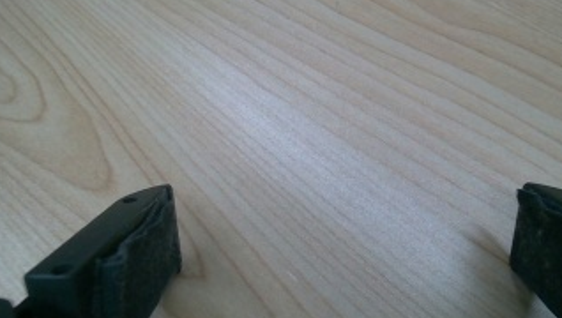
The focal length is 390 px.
In camera coordinates, pixel <283, 152> has a depth of 11.9 centimeters.
Pixel <89, 119> lies at a distance from pixel <283, 152> of about 6.4 centimeters.
The camera sees pixel <89, 119> at a depth of 12.9 centimeters.
In the depth comparison of pixel <0, 205> and pixel <264, 39>, the closer one is pixel <0, 205>.
The z-distance from the camera to pixel <265, 198> is 11.2 centimeters.
